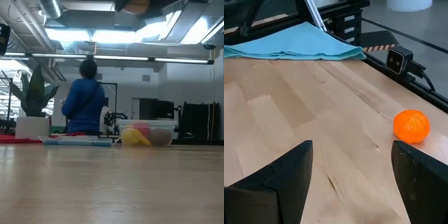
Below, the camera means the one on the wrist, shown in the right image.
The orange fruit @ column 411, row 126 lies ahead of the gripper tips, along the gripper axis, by 6.6 in.
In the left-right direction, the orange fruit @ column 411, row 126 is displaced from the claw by 3.9 in right.
